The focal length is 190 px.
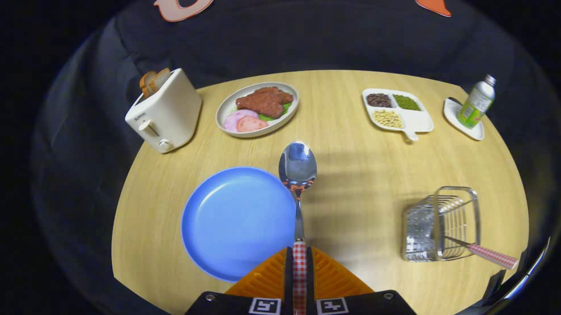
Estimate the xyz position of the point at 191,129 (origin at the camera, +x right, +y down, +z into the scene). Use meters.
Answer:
(-0.225, -0.084, 0.426)

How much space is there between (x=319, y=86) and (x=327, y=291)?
510 millimetres

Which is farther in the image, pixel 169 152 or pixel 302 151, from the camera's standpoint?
pixel 169 152

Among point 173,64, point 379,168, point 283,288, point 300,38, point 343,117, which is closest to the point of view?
point 283,288

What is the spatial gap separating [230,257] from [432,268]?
0.325 metres

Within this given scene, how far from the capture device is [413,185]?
25.2 cm

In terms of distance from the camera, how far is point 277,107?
398mm

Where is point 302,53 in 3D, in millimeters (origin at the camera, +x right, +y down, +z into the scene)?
(65, -424, 553)

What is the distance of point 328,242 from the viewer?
23.7cm

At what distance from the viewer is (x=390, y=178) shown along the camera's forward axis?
0.271 meters

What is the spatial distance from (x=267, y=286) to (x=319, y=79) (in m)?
0.553

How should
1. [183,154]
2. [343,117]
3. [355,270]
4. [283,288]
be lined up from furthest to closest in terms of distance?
[183,154]
[343,117]
[355,270]
[283,288]

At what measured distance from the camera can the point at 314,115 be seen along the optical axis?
0.398m

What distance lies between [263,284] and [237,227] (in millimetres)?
207

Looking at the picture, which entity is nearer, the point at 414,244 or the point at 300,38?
the point at 414,244

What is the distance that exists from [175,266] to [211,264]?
0.103 meters

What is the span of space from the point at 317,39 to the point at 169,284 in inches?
33.51

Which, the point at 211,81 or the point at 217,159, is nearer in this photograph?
the point at 217,159

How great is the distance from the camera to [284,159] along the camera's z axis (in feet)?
0.626

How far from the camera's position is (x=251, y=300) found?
5.9cm

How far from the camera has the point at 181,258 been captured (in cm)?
26.0

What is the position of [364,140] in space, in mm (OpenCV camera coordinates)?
(159, -40, 329)

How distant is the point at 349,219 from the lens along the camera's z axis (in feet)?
0.819
